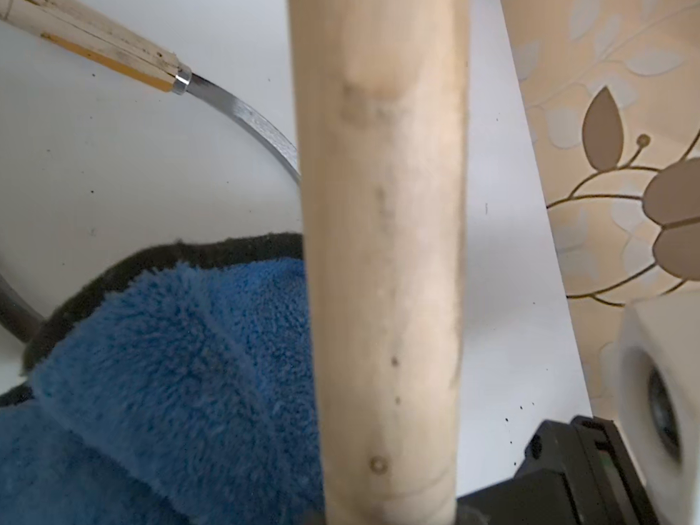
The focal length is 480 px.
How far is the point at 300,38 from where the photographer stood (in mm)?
52

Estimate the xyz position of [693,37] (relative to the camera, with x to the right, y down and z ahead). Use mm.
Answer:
(447, -273, 581)

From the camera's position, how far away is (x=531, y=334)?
56.4 centimetres

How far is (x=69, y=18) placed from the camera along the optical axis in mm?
254

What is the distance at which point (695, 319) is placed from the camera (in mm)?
87

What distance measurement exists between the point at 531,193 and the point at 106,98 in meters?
0.524

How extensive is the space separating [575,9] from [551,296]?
0.401 m

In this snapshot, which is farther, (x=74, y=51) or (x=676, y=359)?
(x=74, y=51)

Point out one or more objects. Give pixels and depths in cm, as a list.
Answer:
- sickle (91, 33): 26.1 cm

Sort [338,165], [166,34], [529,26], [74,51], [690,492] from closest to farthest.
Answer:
[338,165] → [690,492] → [74,51] → [166,34] → [529,26]

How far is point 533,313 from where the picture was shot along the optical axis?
0.574m

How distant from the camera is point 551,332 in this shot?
0.599 metres

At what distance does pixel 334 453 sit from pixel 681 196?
711 mm

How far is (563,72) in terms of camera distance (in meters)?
0.697

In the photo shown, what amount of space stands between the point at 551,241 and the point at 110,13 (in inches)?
22.23

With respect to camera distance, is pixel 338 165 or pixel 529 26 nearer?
pixel 338 165

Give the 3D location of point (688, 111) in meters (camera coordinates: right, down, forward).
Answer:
(0.447, -0.187, 0.592)

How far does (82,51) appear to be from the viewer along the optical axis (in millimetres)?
265
